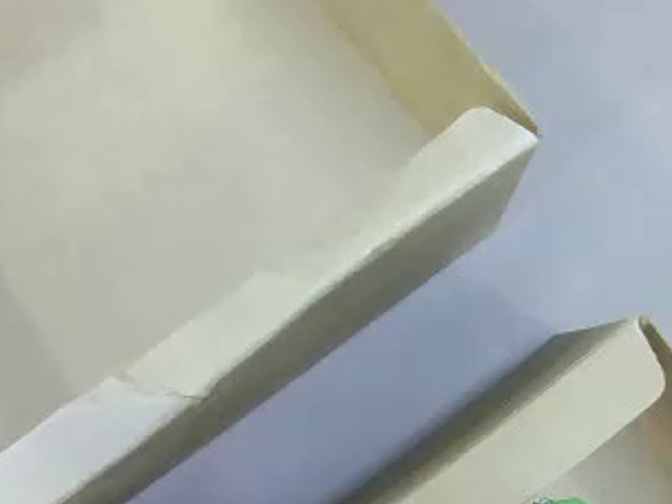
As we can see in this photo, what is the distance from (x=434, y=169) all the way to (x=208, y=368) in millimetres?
60

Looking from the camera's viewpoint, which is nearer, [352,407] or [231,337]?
[231,337]

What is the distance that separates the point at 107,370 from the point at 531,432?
0.147m

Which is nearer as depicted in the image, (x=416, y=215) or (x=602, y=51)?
(x=416, y=215)

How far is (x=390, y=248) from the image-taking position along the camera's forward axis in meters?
0.159

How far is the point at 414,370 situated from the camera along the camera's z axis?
240 millimetres

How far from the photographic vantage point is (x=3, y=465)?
153 mm

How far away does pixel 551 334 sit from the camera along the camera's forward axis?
0.782 ft

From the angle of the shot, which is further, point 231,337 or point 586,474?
point 586,474

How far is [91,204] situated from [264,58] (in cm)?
7.4

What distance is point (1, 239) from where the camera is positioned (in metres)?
0.255

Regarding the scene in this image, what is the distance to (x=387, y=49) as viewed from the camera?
0.228 metres

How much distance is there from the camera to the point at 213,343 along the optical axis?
0.155 m

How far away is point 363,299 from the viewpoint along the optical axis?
189 millimetres

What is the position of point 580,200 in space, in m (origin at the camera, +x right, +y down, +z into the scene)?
(0.077, -0.017, 0.244)

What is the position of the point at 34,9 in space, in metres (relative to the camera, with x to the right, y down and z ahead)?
(-0.107, -0.089, 0.268)

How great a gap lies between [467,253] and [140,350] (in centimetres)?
10.6

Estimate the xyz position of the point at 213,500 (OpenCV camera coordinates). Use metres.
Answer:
(-0.038, 0.077, 0.238)

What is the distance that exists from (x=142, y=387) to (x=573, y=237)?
5.76 inches

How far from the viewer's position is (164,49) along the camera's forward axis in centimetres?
26.1

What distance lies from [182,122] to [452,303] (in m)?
0.104
